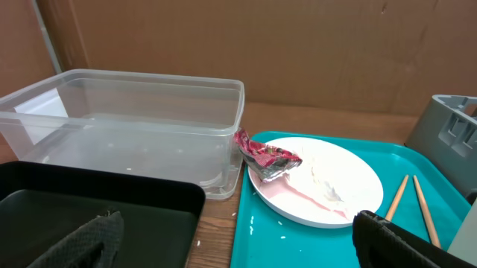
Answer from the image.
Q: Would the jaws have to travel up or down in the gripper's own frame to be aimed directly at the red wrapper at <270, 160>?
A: It's down in the gripper's frame.
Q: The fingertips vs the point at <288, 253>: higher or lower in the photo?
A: The fingertips are higher in the photo.
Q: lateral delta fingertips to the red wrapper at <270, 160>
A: My estimate is 4.1 cm to the right.
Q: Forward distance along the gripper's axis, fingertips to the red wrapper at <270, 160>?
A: About 19.4 cm.
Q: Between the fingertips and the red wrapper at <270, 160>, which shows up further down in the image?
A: In the image, the fingertips appear further down.
